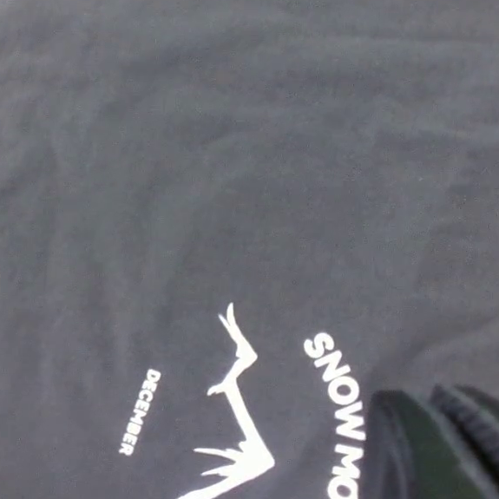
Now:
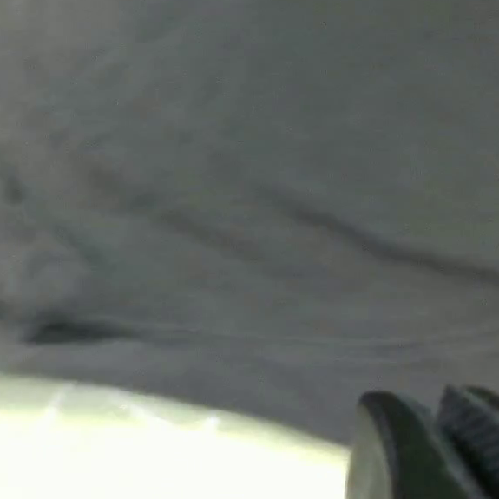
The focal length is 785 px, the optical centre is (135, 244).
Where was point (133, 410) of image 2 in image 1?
out of view
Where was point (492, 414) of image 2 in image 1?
on the gripper
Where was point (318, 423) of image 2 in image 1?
out of view
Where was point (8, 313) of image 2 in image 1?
out of view
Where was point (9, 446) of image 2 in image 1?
out of view
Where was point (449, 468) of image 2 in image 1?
on the gripper
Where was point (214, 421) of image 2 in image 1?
out of view
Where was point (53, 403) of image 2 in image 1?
out of view
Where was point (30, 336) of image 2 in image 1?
out of view
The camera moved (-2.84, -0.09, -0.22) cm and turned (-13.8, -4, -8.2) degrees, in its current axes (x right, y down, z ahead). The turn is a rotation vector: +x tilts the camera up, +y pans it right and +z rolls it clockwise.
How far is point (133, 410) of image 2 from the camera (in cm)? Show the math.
Match in image 1: out of view, so can't triangulate
Estimated depth ≈ 26.9 cm
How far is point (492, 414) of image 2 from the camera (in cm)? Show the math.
Match in image 1: it moves with the camera, so can't triangulate
Estimated depth ≈ 9.9 cm
